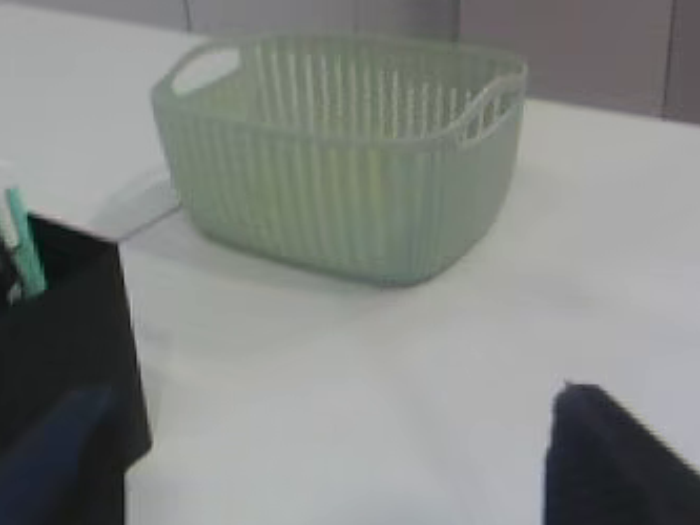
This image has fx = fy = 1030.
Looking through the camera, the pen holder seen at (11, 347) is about 386 mm away.
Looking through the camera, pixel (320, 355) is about 527 mm away.
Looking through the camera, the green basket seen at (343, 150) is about 529 mm away.
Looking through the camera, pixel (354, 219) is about 553 mm away.
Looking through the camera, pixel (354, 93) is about 699 mm away.
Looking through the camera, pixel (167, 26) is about 1390 mm away.
